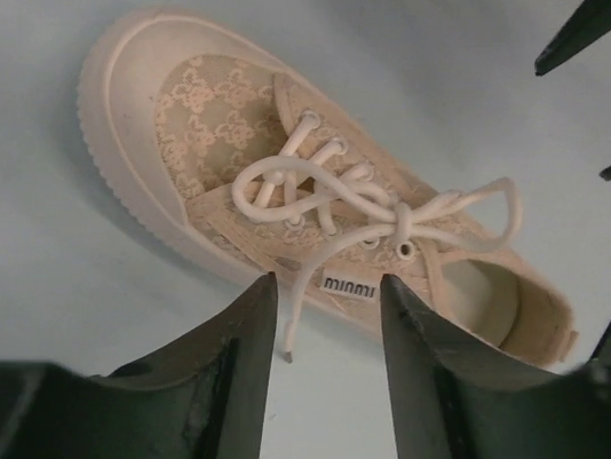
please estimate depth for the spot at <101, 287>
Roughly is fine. 21 cm
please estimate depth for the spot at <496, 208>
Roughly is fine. 29 cm
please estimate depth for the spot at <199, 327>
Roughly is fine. 10 cm
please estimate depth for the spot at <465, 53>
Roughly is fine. 28 cm
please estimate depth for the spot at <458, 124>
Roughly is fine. 28 cm
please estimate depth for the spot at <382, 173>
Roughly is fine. 19 cm
